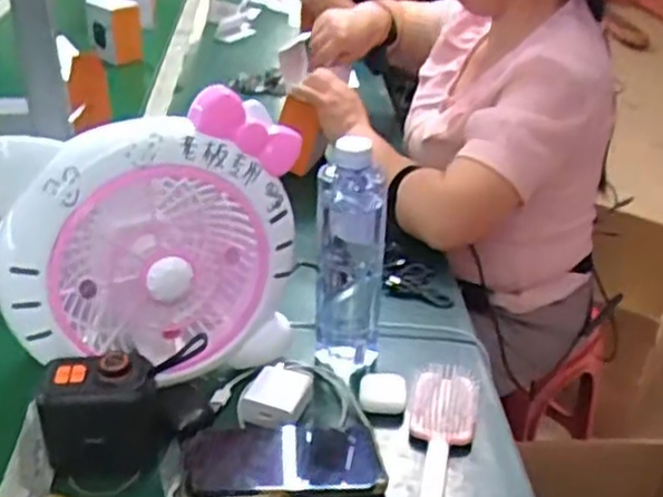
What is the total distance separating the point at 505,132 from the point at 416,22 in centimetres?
39.2

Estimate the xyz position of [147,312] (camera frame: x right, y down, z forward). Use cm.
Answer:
(-17.4, 6.1, 75.0)

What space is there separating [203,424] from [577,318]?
2.331 ft

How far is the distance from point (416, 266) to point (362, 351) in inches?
7.26

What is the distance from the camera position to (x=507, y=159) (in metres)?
0.937

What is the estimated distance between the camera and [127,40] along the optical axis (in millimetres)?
1479

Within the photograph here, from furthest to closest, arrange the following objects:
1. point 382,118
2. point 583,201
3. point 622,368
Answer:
point 622,368, point 382,118, point 583,201

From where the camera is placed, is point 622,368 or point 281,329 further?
point 622,368

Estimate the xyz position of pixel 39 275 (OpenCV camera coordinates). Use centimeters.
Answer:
(-23.2, 2.2, 63.2)

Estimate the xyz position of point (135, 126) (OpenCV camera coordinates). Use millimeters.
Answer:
(-156, -97, 633)

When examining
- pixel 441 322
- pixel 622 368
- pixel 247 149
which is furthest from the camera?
pixel 622 368

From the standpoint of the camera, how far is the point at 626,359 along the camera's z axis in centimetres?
158.7

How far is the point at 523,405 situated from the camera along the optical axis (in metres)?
1.210

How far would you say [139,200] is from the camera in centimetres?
73.8

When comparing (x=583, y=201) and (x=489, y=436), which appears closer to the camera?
(x=489, y=436)

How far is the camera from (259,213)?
705 mm

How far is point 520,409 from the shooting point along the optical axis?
1214mm

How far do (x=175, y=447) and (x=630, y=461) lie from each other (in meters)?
0.829

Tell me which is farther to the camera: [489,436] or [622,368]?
[622,368]

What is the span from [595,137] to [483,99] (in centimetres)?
16.1

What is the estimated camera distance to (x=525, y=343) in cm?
119.0

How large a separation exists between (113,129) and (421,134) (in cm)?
58.9

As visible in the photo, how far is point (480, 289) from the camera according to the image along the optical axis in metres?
1.144
